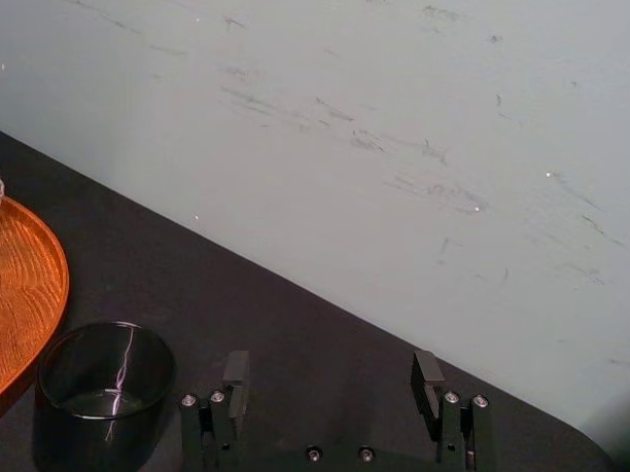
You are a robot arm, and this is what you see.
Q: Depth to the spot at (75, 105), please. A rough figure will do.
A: approximately 0.46 m
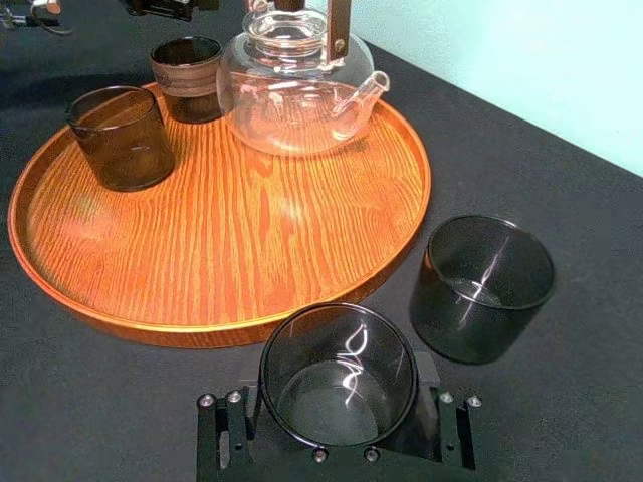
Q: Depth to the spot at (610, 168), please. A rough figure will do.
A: approximately 0.35 m
